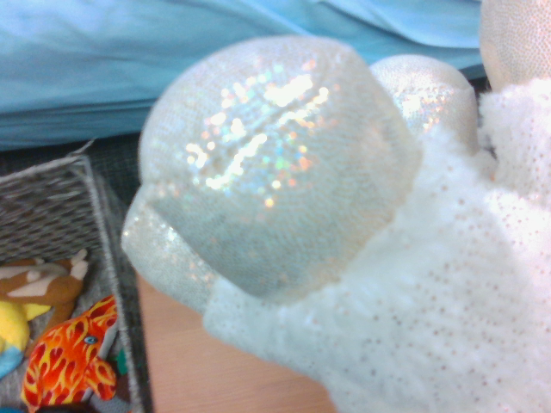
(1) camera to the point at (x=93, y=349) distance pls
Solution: 79.9 cm
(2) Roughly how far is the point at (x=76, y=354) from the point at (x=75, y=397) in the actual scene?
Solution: 6.2 cm
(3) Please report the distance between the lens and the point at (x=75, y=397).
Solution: 78.2 cm
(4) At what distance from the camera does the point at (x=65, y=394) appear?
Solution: 78.1 cm
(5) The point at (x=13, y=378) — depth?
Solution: 83.4 cm
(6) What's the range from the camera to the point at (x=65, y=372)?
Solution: 78.7 cm
